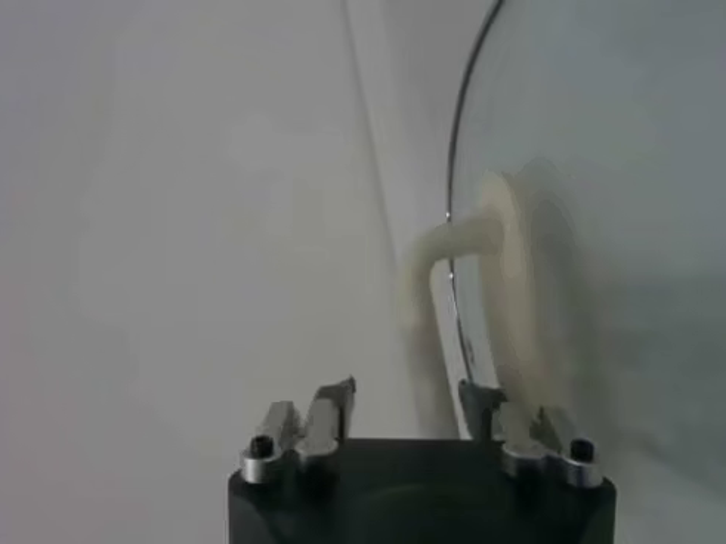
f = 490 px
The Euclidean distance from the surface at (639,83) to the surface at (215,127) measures 45.3 centimetres.
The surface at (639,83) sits 16.3 centimetres from the camera.
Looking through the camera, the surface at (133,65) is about 51.9 centimetres away.
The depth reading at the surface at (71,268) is 49.8 centimetres.
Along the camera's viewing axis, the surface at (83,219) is 50.2 centimetres out.
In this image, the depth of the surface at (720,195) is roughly 14.0 centimetres.
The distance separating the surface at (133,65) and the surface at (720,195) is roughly 54.6 centimetres.
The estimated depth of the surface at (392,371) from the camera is 54.4 centimetres.
